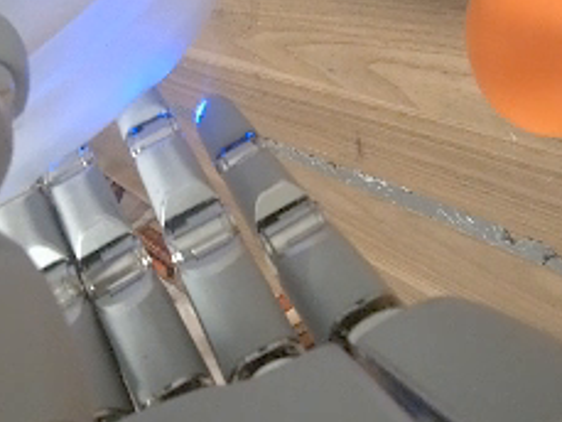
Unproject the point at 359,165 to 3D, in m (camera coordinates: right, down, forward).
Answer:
(0.054, -0.030, 0.444)

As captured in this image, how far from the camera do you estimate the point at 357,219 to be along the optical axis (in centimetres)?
49.4

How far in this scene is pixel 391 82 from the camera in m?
0.370

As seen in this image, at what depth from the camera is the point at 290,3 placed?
0.387 metres

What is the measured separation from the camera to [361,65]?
1.240ft

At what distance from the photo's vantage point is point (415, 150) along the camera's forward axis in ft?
1.285

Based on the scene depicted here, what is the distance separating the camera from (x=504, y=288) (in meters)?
0.417

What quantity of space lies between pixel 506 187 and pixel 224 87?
25.5cm

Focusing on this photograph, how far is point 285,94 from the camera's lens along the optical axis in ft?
1.490

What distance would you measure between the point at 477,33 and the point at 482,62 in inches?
0.40

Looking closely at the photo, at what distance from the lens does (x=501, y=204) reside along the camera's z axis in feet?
1.215

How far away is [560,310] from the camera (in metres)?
0.394

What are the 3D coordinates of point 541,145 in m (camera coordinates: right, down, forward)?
(0.131, -0.030, 0.327)

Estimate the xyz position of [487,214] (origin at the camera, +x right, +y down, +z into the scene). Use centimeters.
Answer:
(12.5, 0.4, 38.5)
